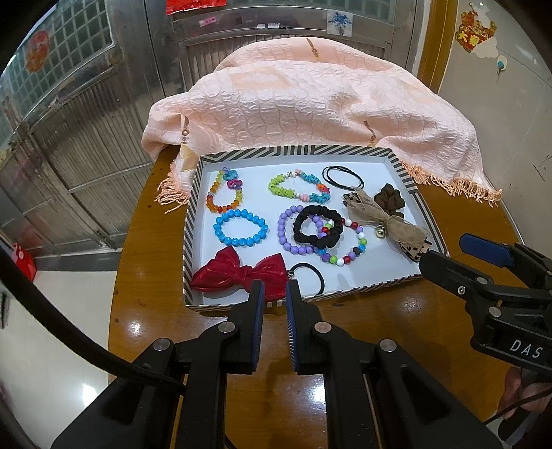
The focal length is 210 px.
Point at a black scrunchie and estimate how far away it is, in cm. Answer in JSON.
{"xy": [330, 240], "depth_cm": 23.6}
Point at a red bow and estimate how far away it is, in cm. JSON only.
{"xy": [223, 271], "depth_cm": 22.2}
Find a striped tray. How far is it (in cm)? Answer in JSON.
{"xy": [382, 267], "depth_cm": 24.5}
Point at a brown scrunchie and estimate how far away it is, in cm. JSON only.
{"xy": [390, 200], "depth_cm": 27.5}
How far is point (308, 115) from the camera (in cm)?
30.9
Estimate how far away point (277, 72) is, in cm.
32.8
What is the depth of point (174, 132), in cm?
28.9
